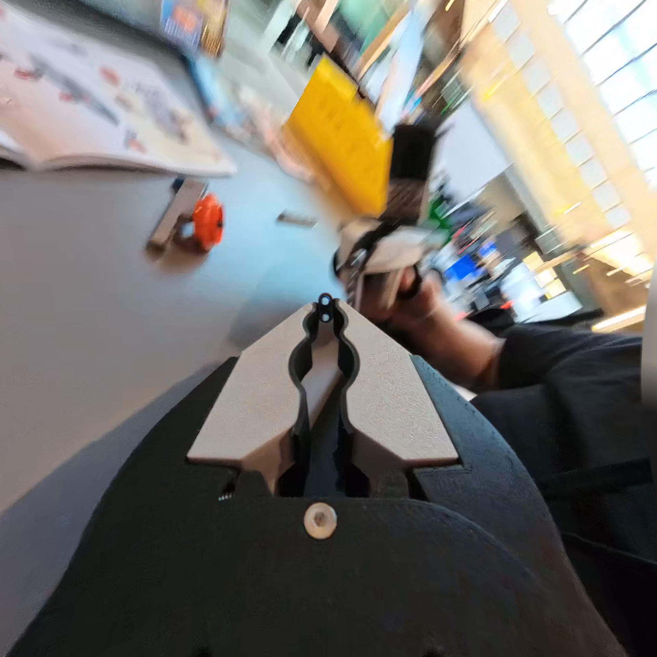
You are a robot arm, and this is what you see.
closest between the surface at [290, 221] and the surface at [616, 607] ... the surface at [616, 607]
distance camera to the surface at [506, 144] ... 4909 mm
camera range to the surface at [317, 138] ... 539 mm
